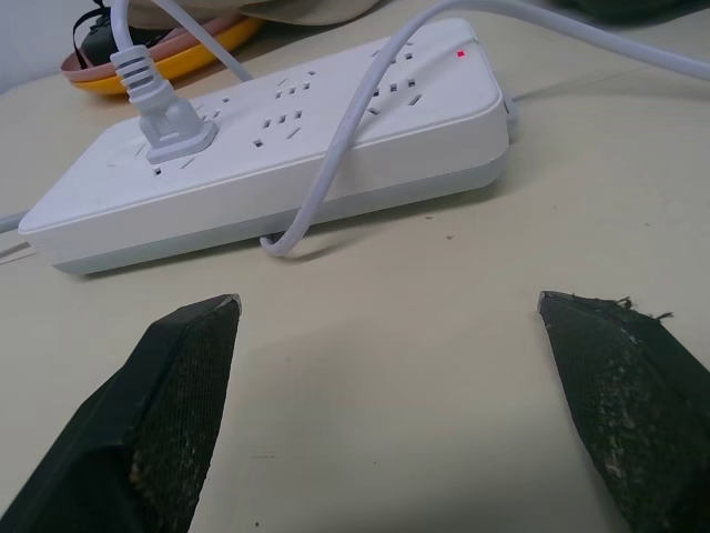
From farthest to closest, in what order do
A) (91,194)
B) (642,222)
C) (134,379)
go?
(91,194)
(642,222)
(134,379)

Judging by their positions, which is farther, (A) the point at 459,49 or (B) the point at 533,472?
(A) the point at 459,49

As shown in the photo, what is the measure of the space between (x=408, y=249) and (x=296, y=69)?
114mm

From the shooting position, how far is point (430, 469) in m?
0.09

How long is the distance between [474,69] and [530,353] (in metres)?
0.10

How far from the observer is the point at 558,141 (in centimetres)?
16.6

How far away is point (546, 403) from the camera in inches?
3.83

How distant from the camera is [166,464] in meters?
0.06

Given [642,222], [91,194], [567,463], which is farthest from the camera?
[91,194]

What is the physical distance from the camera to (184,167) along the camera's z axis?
6.58 inches

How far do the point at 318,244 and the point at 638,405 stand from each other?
117mm

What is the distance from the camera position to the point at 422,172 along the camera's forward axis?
147mm

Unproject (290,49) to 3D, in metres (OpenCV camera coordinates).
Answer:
(-0.052, -0.175, 0.347)

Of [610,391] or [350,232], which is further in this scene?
[350,232]

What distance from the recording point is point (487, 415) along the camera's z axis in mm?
99

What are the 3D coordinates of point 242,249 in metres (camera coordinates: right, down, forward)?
(-0.045, -0.008, 0.175)

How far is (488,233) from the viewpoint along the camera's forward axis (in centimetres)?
14.3

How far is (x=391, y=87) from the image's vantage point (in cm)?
16.1

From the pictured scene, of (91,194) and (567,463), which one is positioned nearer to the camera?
(567,463)

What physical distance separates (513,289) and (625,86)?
11.9 cm

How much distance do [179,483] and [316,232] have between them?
11.3 centimetres

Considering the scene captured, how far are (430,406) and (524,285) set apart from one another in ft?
0.15

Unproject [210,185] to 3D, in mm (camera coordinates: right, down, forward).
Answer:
(-51, -29, 153)
